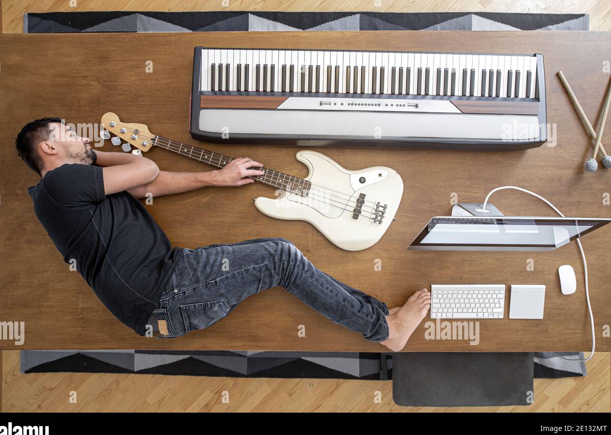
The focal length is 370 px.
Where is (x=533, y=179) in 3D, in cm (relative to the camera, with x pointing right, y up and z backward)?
(81, 14, -132)

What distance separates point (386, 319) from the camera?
1270 millimetres

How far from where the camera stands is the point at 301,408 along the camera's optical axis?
184cm

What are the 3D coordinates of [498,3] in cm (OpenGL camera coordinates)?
(97, 108, -189)

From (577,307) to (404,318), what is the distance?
624 millimetres

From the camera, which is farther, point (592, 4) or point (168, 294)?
point (592, 4)

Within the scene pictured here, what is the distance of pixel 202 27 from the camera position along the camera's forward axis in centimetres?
188

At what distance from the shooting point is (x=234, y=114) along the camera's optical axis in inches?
49.2

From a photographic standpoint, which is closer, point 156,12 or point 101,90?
point 101,90

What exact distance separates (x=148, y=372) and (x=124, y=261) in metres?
0.90

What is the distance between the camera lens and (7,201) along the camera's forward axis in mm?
1291

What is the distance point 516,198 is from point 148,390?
6.15 ft

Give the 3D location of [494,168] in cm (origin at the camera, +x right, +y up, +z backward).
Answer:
(67, 17, -133)

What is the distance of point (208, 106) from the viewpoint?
1246mm

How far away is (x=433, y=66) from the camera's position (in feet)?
4.19

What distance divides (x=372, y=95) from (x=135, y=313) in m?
1.08

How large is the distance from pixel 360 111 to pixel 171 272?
0.83m

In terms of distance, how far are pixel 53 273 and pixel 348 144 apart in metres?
1.13

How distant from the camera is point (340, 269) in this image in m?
1.31

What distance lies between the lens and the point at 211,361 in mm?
1840
